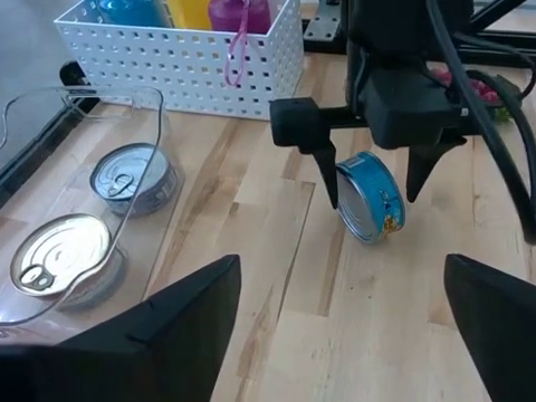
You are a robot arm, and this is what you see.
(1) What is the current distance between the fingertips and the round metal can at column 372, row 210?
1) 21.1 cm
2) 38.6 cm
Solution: 1
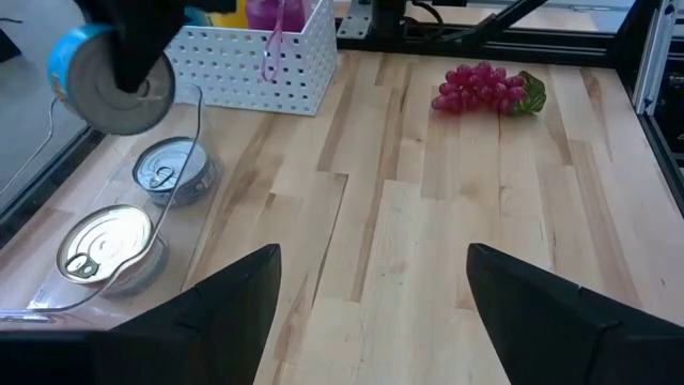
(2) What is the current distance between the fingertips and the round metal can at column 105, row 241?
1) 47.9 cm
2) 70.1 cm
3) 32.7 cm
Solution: 3
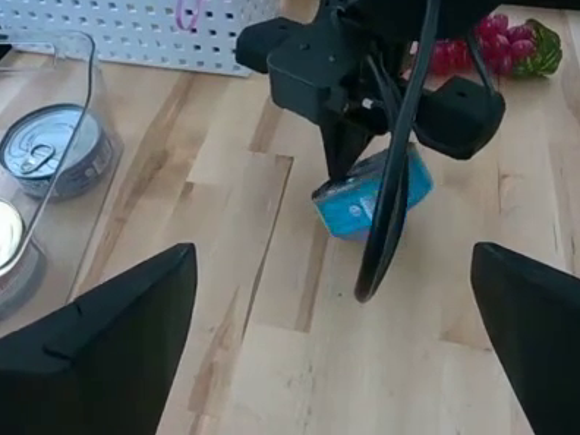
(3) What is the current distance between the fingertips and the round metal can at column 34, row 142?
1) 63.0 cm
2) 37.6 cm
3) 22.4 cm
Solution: 2
